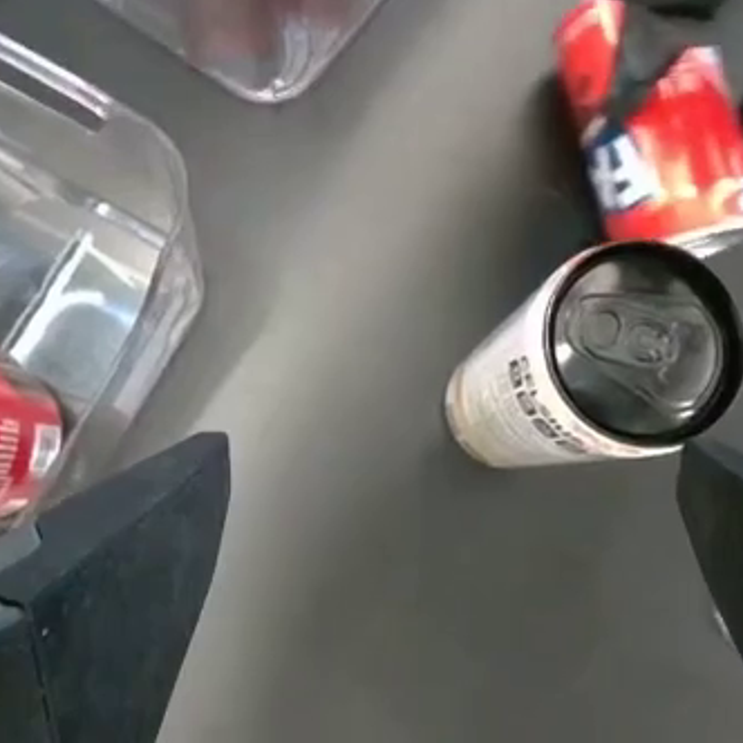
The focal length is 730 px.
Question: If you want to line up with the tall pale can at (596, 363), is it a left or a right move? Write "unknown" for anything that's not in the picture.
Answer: right

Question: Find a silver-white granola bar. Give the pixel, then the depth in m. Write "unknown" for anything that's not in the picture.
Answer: unknown

